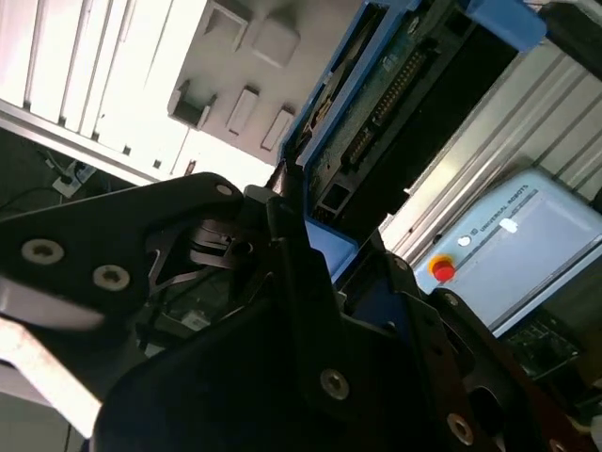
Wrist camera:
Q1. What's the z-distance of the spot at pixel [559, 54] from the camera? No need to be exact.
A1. 42 cm

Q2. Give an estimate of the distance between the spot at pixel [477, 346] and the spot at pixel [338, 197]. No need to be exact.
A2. 6 cm

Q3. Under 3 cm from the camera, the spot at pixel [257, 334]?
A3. no

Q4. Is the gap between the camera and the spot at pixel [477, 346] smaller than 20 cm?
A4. yes

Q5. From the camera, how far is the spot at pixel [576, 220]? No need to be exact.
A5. 51 cm

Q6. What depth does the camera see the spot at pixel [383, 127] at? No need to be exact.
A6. 12 cm

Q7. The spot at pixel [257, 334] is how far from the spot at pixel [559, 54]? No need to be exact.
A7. 51 cm

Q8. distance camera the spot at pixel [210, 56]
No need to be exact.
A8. 41 cm

